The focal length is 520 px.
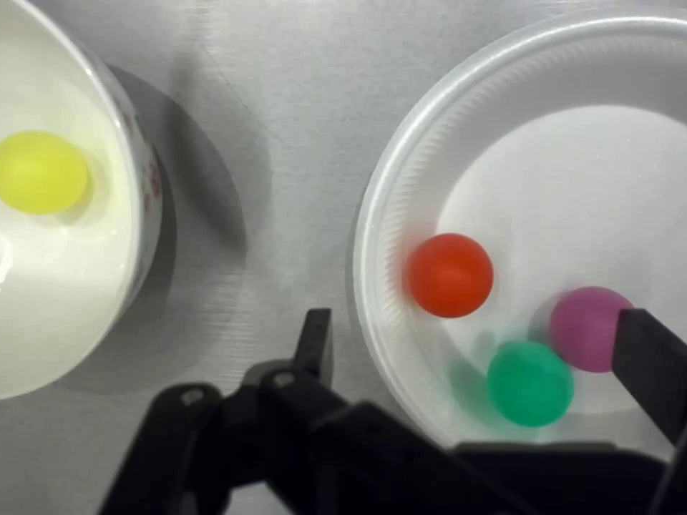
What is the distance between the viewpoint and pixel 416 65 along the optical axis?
9.92 inches

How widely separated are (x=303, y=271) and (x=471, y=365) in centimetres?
10.2

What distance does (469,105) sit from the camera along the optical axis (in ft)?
0.768

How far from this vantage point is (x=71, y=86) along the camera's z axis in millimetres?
259

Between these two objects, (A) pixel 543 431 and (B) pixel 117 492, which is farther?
(A) pixel 543 431

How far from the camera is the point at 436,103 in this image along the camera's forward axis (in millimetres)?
231

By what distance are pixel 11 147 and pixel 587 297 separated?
27.2cm

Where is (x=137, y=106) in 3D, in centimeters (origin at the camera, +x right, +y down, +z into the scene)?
(-10.6, -7.8, 27.7)

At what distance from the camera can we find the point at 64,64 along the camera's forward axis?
0.246 meters

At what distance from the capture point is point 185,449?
0.094m

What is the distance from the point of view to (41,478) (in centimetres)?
34.1

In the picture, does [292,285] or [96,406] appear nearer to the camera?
[292,285]

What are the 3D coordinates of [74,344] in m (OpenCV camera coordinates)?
(-0.122, 0.039, 0.244)

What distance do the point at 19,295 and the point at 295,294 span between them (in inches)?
5.71

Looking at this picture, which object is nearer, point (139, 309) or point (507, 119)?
point (507, 119)

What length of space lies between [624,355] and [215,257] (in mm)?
208

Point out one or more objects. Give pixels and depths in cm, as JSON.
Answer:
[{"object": "green ball", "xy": [530, 385], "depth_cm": 22.9}, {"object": "plate", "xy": [603, 164], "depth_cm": 24.3}, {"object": "purple ball", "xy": [586, 329], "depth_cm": 22.4}]

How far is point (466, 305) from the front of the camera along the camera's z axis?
9.29 inches
